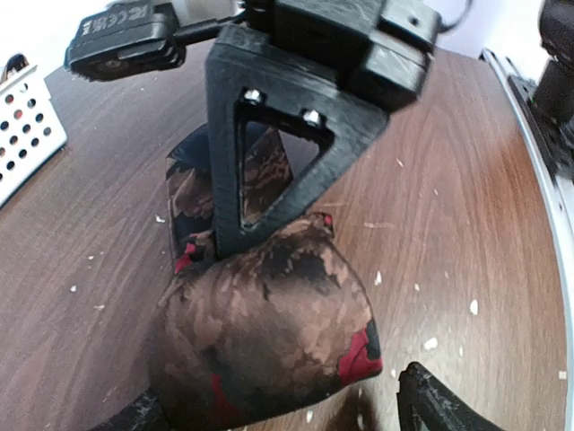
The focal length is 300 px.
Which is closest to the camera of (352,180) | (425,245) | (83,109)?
(425,245)

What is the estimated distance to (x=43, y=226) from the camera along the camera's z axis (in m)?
0.165

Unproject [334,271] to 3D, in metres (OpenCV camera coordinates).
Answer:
(0.011, 0.013, 0.080)

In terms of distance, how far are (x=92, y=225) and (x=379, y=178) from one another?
188 millimetres

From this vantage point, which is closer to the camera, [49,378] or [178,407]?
[178,407]

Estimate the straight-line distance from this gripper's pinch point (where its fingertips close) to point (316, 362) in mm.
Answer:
30

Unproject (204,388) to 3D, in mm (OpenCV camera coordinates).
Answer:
(-24, 43, 69)

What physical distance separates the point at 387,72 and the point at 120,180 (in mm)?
190

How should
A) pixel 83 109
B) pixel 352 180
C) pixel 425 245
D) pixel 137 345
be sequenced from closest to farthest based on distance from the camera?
pixel 137 345 < pixel 425 245 < pixel 352 180 < pixel 83 109

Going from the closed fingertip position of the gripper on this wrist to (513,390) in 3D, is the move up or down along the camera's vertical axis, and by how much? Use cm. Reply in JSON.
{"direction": "down", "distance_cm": 2.6}

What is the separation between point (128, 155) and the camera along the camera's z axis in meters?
0.205

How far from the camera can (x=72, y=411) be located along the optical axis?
0.098 m

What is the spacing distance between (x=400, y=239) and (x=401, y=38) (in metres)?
0.110

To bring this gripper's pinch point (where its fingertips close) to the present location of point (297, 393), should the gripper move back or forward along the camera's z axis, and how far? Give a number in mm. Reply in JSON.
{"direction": "back", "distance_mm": 24}

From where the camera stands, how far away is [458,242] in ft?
0.509

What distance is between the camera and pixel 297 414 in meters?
0.106

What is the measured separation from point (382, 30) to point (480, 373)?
144mm

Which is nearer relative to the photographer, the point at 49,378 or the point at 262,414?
the point at 262,414

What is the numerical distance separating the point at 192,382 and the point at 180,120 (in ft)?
0.710

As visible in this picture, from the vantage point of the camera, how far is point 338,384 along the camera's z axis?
7.2cm

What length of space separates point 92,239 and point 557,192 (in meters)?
0.341

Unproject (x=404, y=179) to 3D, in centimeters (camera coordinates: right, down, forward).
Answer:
(7.1, -2.9, 18.5)

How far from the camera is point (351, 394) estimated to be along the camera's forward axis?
0.111 meters

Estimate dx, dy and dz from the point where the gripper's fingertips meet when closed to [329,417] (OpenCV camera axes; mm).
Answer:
(13, 25, 12)

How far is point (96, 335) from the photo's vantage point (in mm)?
123

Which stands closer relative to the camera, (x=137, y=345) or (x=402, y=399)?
(x=402, y=399)

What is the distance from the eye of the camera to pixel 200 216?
12.6 cm
